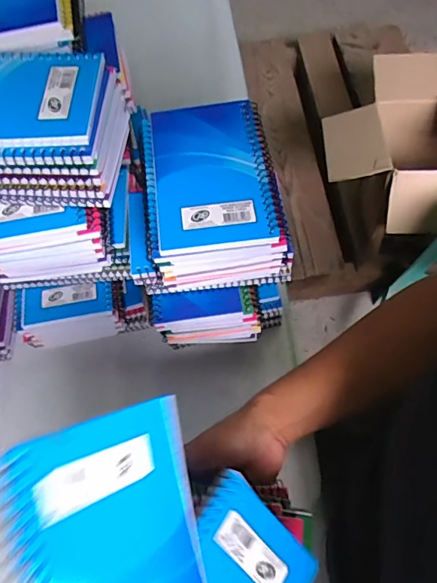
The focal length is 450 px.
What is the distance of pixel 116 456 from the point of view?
21.5 centimetres

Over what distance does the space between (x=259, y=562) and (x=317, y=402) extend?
0.13 m

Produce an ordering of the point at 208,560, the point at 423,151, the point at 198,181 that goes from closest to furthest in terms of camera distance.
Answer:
the point at 208,560 < the point at 198,181 < the point at 423,151

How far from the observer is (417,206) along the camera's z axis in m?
0.98

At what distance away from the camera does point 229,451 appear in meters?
0.34

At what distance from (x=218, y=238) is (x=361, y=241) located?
3.028 feet

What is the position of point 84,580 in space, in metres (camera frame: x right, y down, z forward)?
(-0.057, 0.124, 0.196)

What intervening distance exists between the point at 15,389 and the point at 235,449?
294 mm

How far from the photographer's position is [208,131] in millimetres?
340

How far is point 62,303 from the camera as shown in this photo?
0.42 meters

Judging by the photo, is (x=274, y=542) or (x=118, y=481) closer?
(x=118, y=481)

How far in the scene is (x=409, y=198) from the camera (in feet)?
3.21

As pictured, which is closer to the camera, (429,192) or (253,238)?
(253,238)

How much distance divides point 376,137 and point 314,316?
538mm

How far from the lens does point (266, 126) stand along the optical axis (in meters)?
1.45

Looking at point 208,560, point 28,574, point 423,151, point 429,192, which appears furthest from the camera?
point 423,151

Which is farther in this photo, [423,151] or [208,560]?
[423,151]

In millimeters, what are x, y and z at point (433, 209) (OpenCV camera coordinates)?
(475, -181, 977)

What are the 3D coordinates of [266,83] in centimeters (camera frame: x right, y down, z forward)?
(16.6, -71.3, 152.8)

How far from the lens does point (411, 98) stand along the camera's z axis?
110.2 centimetres

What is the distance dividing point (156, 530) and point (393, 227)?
932mm

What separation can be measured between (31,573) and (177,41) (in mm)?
910

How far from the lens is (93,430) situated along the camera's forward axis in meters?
0.21
